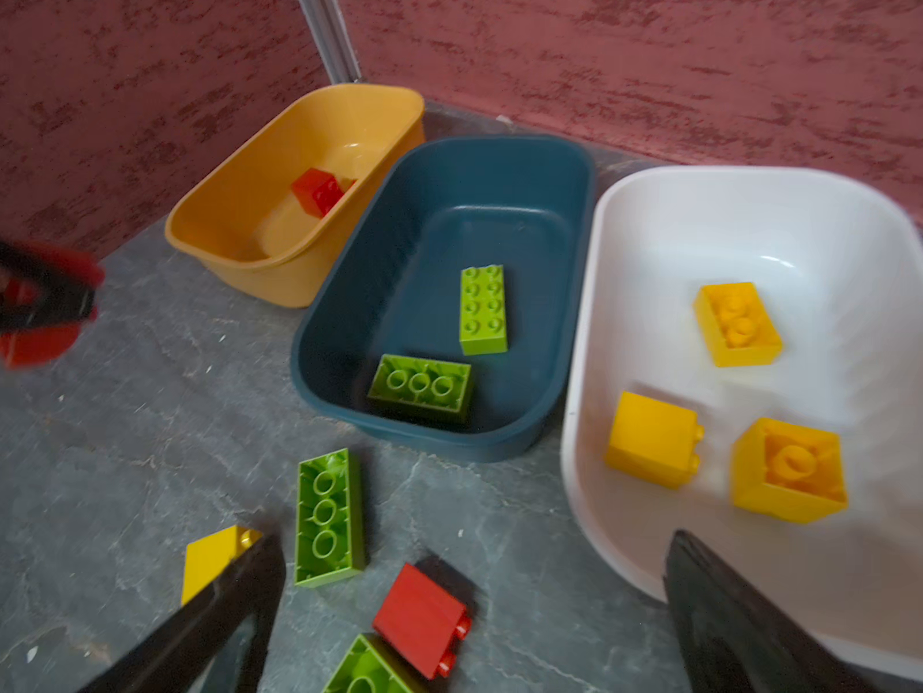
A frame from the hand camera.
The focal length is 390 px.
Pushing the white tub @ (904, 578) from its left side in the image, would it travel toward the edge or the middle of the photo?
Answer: the edge
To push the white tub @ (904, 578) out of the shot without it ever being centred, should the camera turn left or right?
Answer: left
